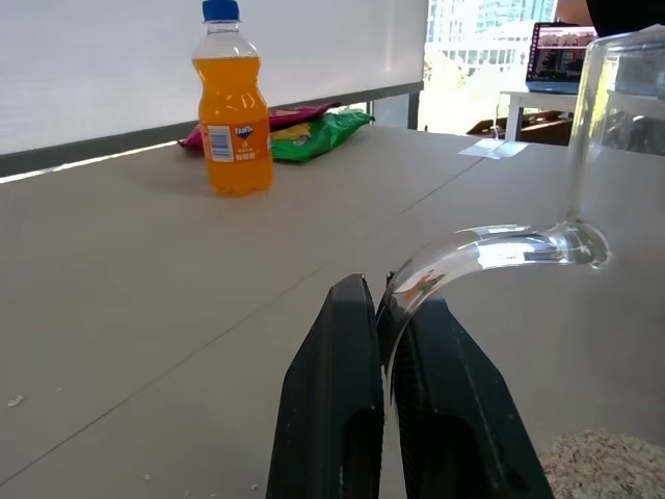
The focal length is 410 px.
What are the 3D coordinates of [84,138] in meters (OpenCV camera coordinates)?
(-0.385, -0.174, 0.626)

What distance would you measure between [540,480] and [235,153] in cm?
35.7

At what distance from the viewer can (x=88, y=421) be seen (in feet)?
0.531

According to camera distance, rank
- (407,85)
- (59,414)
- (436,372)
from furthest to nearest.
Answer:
1. (407,85)
2. (59,414)
3. (436,372)

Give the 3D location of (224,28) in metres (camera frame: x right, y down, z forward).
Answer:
(-0.092, -0.190, 0.345)

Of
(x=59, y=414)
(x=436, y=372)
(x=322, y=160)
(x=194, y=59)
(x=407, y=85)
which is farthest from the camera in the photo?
(x=407, y=85)

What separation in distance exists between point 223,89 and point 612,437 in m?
0.355

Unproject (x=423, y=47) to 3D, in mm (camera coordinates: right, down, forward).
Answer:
(278, -629, 1250)

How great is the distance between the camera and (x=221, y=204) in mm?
379

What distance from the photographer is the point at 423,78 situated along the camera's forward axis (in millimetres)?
1306

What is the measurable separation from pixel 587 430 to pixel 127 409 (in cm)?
17.9

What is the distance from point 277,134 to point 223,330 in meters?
0.366

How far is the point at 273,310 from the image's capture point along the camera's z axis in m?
0.224

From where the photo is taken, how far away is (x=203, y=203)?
0.380 m

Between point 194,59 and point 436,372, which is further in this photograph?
point 194,59

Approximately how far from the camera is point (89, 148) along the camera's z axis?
24.85 inches

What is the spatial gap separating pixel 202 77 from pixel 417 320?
0.356 metres

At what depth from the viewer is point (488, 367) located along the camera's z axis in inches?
2.67

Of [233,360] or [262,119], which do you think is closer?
[233,360]

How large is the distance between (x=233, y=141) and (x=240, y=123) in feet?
0.058

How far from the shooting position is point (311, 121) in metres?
0.548

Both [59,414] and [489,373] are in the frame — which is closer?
[489,373]

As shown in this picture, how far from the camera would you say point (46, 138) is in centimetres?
58.6
